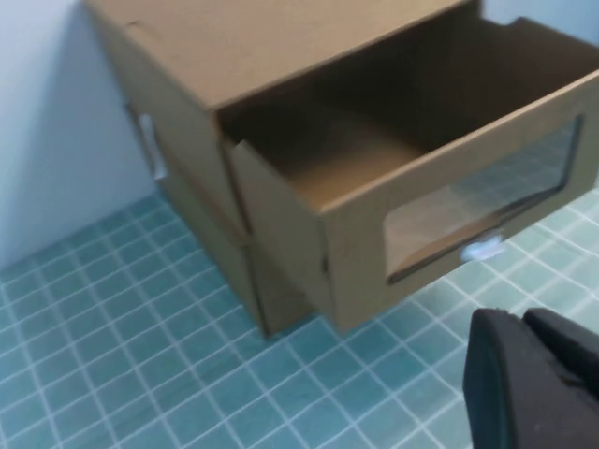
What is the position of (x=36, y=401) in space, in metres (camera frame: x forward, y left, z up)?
(0.529, 0.237, -0.157)

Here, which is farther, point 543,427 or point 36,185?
point 36,185

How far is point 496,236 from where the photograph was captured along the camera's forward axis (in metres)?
0.43

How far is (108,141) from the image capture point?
2.206 feet

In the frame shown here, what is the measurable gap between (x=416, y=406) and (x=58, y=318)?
0.38m

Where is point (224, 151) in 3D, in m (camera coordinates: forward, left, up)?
(0.394, 0.048, 0.057)

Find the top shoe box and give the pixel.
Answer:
[282, 38]

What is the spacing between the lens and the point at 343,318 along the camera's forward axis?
1.265ft

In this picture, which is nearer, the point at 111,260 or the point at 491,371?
the point at 491,371

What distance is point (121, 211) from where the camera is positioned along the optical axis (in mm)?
730

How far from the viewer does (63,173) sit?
664 mm

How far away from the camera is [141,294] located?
618 millimetres

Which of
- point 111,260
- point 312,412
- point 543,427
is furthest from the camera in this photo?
point 111,260

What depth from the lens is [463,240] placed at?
41.8cm

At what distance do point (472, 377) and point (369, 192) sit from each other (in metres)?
0.22

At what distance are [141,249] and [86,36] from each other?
0.787ft

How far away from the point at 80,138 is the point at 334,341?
36.9cm

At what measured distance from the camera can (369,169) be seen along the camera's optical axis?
20.63 inches
